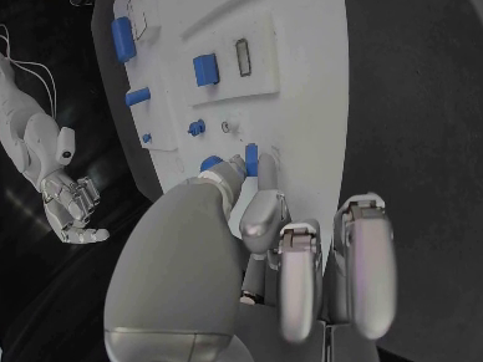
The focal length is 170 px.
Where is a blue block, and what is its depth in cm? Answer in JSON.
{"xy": [207, 70], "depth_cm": 12.9}
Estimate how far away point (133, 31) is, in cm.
18.8
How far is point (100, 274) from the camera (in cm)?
67.9
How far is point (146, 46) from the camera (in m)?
0.198
